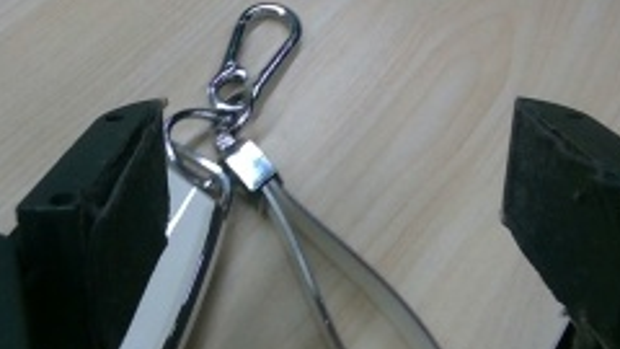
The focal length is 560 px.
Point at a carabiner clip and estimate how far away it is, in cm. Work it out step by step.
Position in the image: (236, 94)
Endpoints: (227, 50), (271, 78)
Size in pixels = sqrt((271 - 227)**2 + (78 - 50)**2) = 52 px
Actual size ~ 1.7 cm
Depth = focal length * actual size / size in pixels = 560 * 1.7 / 52 = 18.3 cm
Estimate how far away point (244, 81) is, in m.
0.179
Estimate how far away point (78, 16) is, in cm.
19.2
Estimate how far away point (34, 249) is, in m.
0.067
